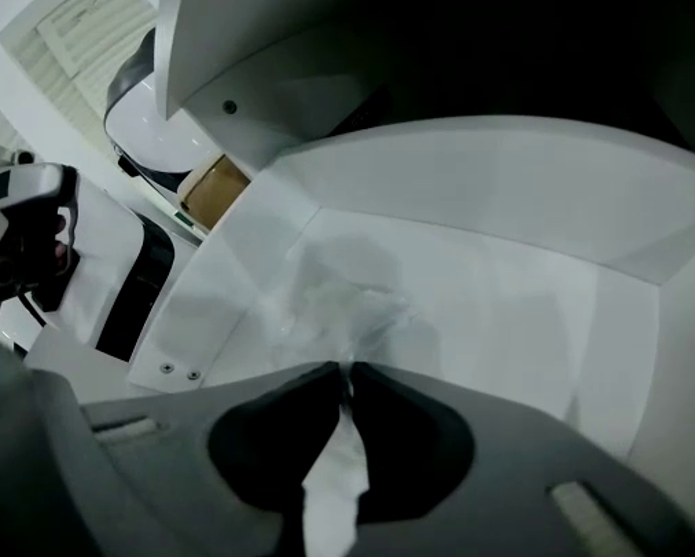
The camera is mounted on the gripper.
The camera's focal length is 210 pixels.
Question: The spot at (346, 161) closer than 0.06 metres to the lens? (yes/no)
Answer: no

Question: Where along the depth axis is the spot at (431, 190), counting from the camera?
Answer: 0.124 metres

Question: For this image, determine the depth of the spot at (242, 195).
Answer: 0.197 metres

Question: Nearer to camera: the spot at (478, 352), or the spot at (234, 267)?
Answer: the spot at (478, 352)

Question: Between the spot at (333, 204) and the spot at (478, 352), how far is it?
Answer: 0.191 metres

Question: Estimate the real-world distance between the spot at (217, 145) and the spot at (242, 195).
Answer: 0.064 metres

Question: The spot at (217, 145) — depth?
Answer: 0.174 metres

Question: From this vantage point, how far off is the spot at (333, 204)?
Answer: 0.218 metres

